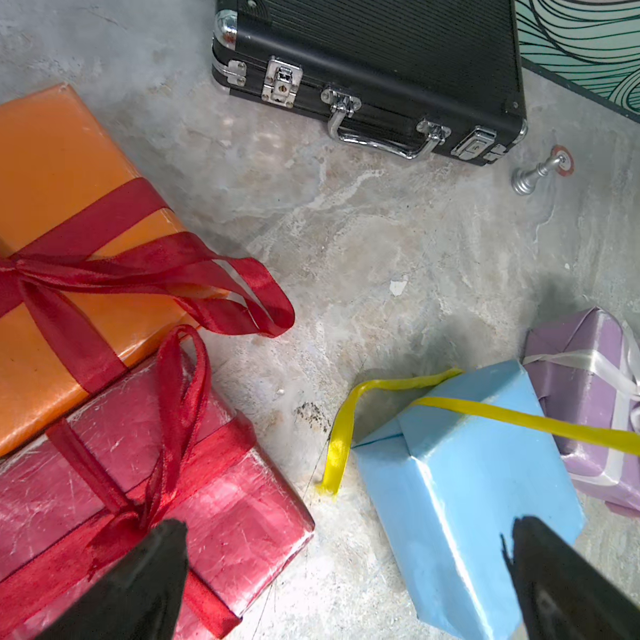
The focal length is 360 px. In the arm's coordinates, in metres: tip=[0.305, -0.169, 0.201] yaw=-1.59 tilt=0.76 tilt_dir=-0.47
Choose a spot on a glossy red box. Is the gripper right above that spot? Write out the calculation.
Glossy red box: at (231, 500)
Spot straight below the gripper: (267, 464)
Gap right in the picture ≈ -0.018 m
Gap up in the picture ≈ -0.016 m
Picture right, in the arm's axes = (cos(yaw), sin(yaw)) = (cos(-1.59), sin(-1.59)) = (-0.019, -1.000)
Picture up, in the arm's axes = (-sin(yaw), cos(yaw)) = (1.000, -0.019)
Move = gap right × picture right + gap up × picture up = -0.018 × (-0.019, -1.000) + (-0.016) × (1.000, -0.019) = (-0.016, 0.018) m
Target = tip + move = (0.305, -0.169) + (-0.016, 0.018) = (0.289, -0.151) m
Distance to move = √((-0.016)² + 0.018²) = 0.024 m
Lined up (within 0.02 m)? 0.024 ≥ 0.02, so no
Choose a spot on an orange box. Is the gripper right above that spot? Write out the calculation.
Orange box: at (27, 144)
Spot straight below the gripper: (267, 464)
Gap right in the picture ≈ -0.128 m
Gap up in the picture ≈ 0.153 m
Picture right, in the arm's axes = (cos(yaw), sin(yaw)) = (cos(-1.59), sin(-1.59)) = (-0.019, -1.000)
Picture up, in the arm's axes = (-sin(yaw), cos(yaw)) = (1.000, -0.019)
Move = gap right × picture right + gap up × picture up = -0.128 × (-0.019, -1.000) + 0.153 × (1.000, -0.019) = (0.155, 0.125) m
Target = tip + move = (0.305, -0.169) + (0.155, 0.125) = (0.460, -0.044) m
Distance to move = √(0.155² + 0.125²) = 0.199 m
Lined up (within 0.02 m)? 0.199 ≥ 0.02, so no
